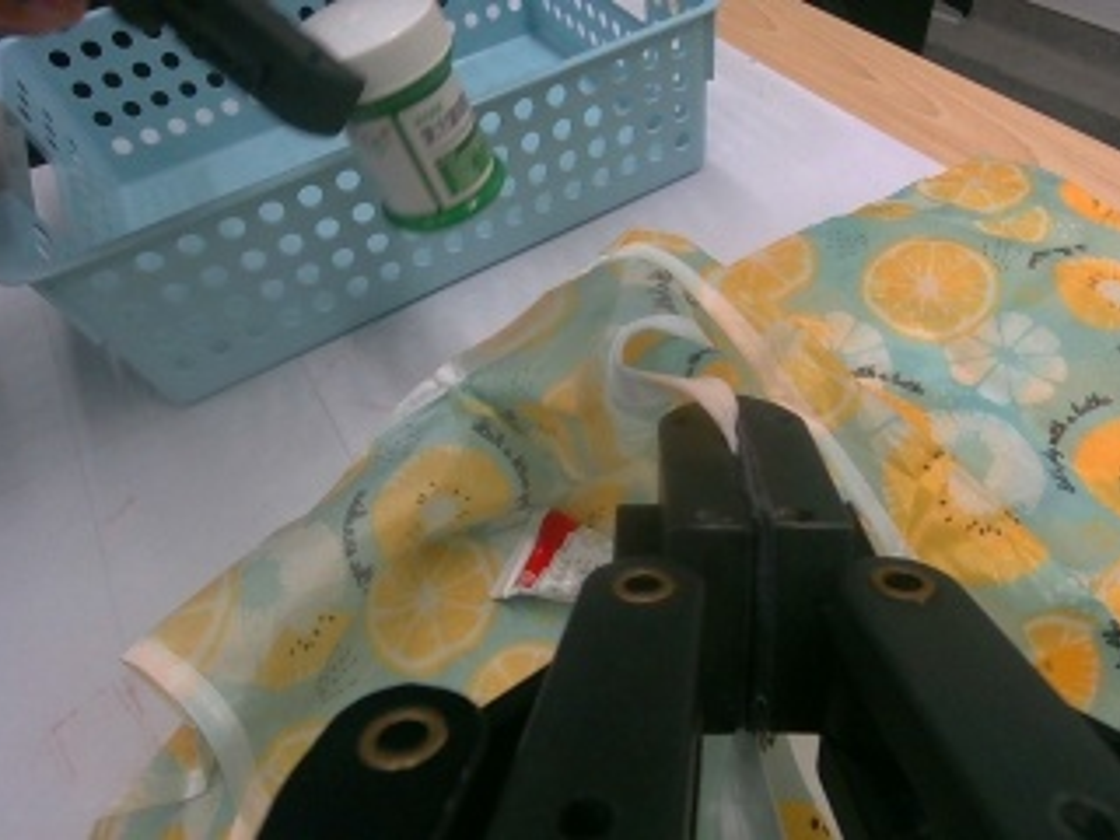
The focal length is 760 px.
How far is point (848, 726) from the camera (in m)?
0.075
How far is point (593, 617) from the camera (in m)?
0.068
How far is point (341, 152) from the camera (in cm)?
27.4
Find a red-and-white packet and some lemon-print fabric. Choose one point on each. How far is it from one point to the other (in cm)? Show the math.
Red-and-white packet: pixel (561, 551), depth ~ 24.4 cm
Lemon-print fabric: pixel (1097, 439), depth ~ 25.9 cm
Offset across the image ~ 18.4 cm
Depth offset = 25.9 - 24.4 = 1.5 cm
Distance = sqrt(offset across the image**2 + depth offset**2) = sqrt(18.4**2 + 1.5**2) = 18.5 cm
